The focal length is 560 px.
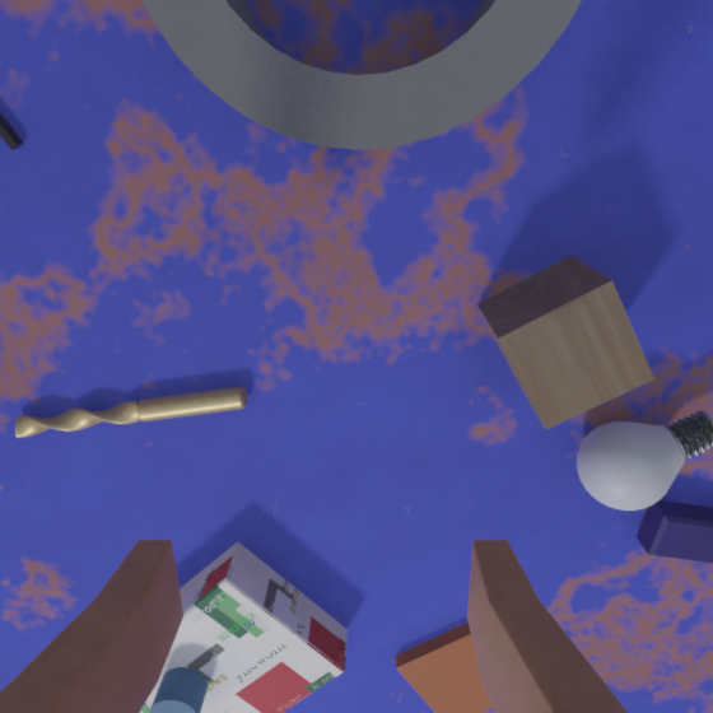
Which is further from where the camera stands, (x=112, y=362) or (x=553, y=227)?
(x=112, y=362)

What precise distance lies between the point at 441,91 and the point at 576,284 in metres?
0.073

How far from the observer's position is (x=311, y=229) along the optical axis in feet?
0.631

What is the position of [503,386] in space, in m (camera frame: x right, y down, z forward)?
(0.055, 0.011, 0.212)

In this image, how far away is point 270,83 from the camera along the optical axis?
13.2 cm

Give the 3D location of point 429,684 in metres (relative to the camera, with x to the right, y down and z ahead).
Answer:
(0.034, 0.153, 0.262)

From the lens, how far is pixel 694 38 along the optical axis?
169 mm

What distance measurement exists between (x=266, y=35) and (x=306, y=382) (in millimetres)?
116

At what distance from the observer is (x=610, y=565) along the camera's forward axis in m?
0.243

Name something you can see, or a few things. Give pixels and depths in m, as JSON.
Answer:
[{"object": "tile", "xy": [446, 672], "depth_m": 0.259}, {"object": "box", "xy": [254, 638], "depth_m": 0.233}, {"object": "cap", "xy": [180, 691], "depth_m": 0.229}, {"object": "block", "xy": [567, 340], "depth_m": 0.167}, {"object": "bulb", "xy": [639, 458], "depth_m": 0.190}]

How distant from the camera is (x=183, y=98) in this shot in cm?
17.8

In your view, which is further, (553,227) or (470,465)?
(470,465)

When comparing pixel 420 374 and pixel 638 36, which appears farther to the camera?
pixel 420 374

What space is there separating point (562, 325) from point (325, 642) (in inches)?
6.65

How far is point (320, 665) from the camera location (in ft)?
0.779

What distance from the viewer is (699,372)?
208mm

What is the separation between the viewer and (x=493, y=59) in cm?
12.9

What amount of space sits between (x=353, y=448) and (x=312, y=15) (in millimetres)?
150
